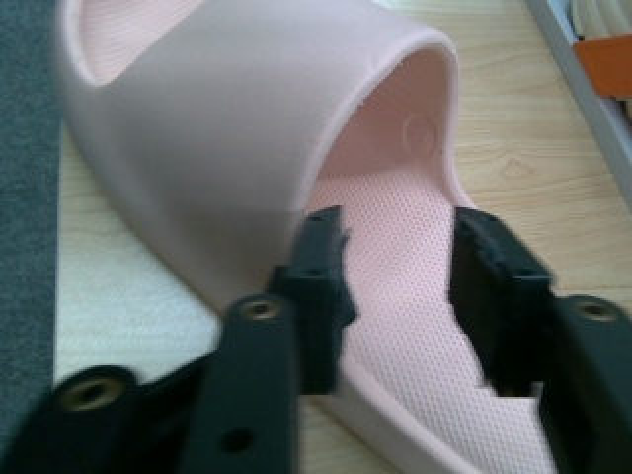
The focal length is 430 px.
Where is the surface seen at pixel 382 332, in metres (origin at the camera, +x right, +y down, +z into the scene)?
(0.025, 0.036, 0.159)

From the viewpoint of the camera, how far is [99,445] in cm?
5.2

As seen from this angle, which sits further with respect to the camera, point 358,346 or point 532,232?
point 532,232

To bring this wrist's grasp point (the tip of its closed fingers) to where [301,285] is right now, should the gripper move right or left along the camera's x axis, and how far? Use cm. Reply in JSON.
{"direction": "left", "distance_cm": 2.3}

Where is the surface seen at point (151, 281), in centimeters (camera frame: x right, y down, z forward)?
(-5.7, 1.5, 15.4)

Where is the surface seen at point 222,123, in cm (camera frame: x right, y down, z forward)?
(-2.8, -3.4, 13.1)

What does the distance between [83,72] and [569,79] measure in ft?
0.828

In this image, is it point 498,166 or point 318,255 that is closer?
point 318,255

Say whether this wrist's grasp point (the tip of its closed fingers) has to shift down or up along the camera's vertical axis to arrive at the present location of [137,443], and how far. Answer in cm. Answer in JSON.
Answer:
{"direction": "down", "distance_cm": 2.1}

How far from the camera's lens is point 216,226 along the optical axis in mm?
124

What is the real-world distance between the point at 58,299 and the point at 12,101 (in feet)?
3.223

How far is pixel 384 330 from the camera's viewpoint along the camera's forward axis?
0.523 feet

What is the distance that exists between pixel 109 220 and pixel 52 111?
93.4cm

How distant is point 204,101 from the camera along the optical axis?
131mm

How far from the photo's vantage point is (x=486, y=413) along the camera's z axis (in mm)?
143

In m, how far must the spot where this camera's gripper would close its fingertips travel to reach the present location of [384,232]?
0.067

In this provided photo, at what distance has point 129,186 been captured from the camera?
5.98 inches

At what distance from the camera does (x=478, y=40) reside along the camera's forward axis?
241 mm

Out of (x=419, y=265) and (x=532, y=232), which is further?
(x=532, y=232)

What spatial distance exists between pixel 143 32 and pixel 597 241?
232 millimetres

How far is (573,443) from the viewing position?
6.2cm

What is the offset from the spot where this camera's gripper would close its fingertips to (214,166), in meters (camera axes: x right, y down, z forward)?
(-0.051, -0.027, 0.020)

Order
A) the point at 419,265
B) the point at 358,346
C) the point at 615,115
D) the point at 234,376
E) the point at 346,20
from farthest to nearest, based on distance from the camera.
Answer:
the point at 615,115 > the point at 419,265 > the point at 358,346 > the point at 346,20 > the point at 234,376

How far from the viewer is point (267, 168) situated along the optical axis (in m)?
0.107

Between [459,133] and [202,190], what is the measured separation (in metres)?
0.139

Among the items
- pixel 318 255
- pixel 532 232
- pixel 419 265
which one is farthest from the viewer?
pixel 532 232

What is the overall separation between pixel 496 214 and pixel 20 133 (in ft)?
3.253
